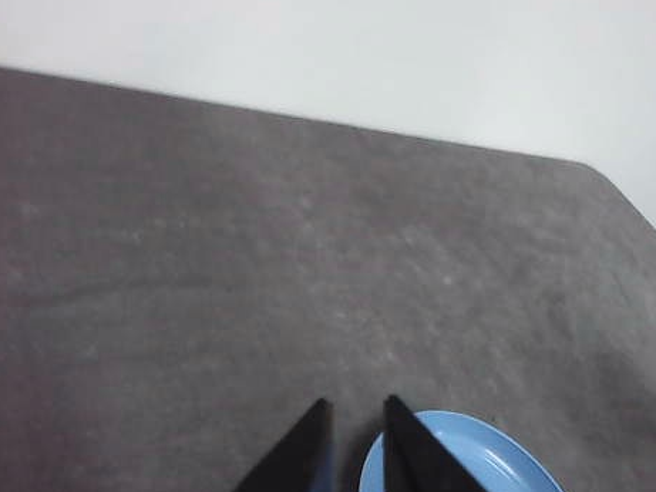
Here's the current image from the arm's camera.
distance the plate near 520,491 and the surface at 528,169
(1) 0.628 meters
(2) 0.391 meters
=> (1) 0.628 meters
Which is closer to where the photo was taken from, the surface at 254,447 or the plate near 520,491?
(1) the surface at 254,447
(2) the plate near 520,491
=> (1) the surface at 254,447
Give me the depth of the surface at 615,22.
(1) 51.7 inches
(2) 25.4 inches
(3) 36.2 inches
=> (3) 36.2 inches
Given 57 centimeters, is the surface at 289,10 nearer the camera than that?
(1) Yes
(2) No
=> (2) No
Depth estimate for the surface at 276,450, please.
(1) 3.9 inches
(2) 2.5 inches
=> (1) 3.9 inches
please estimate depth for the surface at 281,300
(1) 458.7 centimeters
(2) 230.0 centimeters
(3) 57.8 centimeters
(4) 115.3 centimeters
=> (3) 57.8 centimeters
